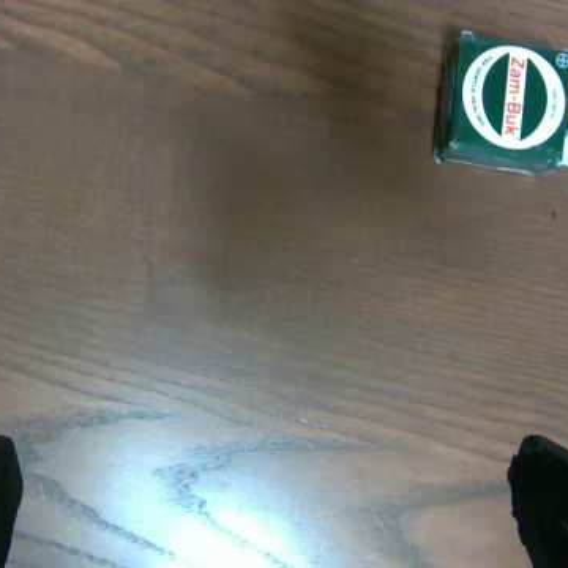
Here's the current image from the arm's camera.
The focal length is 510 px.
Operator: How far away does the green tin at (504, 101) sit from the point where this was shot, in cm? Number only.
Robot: 26.5
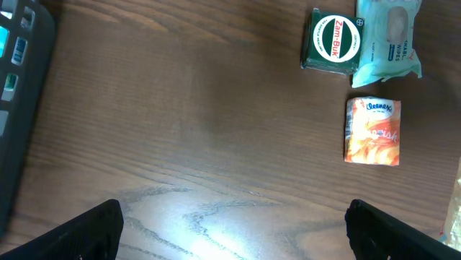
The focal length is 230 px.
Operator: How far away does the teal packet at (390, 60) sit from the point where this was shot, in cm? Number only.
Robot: 25.6
